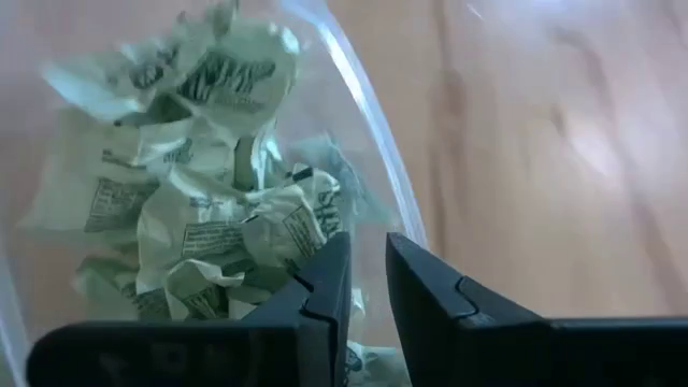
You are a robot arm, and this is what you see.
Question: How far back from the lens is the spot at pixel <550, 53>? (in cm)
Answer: 23.0 cm.

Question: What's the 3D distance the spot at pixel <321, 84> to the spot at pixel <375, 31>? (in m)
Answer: 0.054 m.

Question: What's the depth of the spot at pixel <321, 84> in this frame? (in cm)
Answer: 17.6 cm.

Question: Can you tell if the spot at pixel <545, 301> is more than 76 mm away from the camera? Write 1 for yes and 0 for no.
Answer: 1

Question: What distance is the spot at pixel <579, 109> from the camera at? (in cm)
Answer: 21.4 cm.

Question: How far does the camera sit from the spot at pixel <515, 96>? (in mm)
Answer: 205 mm.

